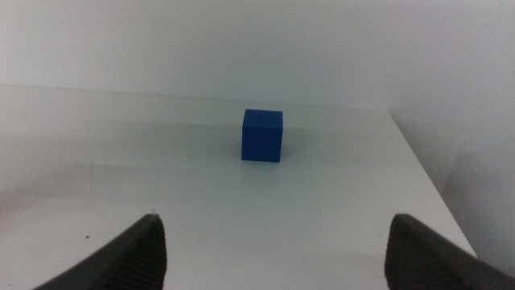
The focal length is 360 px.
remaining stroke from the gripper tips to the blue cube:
333 mm
